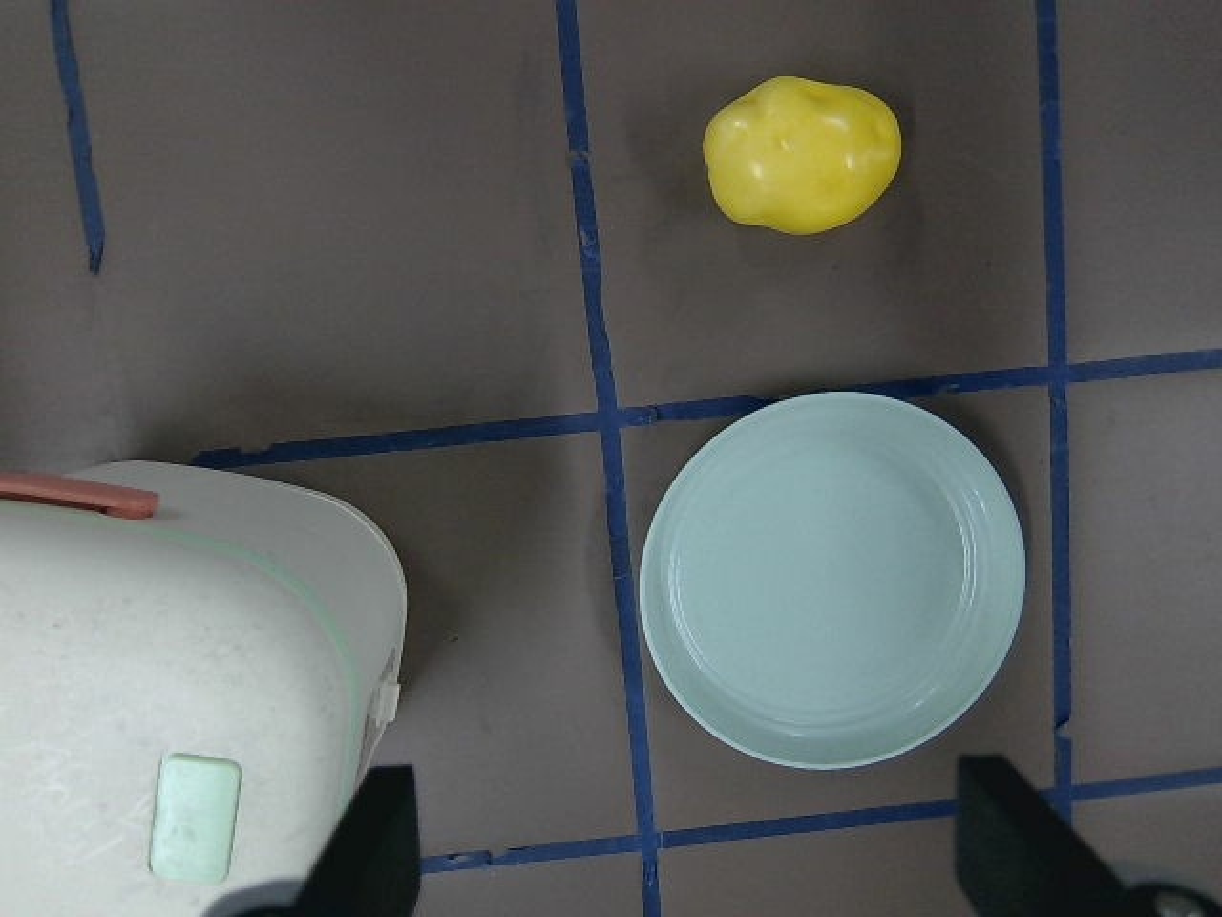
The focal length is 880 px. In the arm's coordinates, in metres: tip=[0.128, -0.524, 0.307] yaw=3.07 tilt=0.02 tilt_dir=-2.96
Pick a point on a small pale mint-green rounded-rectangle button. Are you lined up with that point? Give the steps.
Small pale mint-green rounded-rectangle button: pixel (197, 788)
Going straight down, the gripper lands at: (631, 515)
Error right in the picture ≈ -0.149 m
Error up in the picture ≈ -0.058 m
Picture right, in the arm's axes = (cos(yaw), sin(yaw)) = (cos(3.07), sin(3.07)) = (-0.997, 0.072)
Picture up, in the arm's axes = (-sin(yaw), cos(yaw)) = (-0.072, -0.997)
Move = error right × picture right + error up × picture up = -0.149 × (-0.997, 0.072) + (-0.058) × (-0.072, -0.997) = (0.153, 0.047) m
Target = tip + move = (0.128, -0.524) + (0.153, 0.047) = (0.281, -0.477) m
Distance to move = √(0.153² + 0.047²) = 0.160 m
Lined up (within 0.02 m)? 0.160 ≥ 0.02, so no
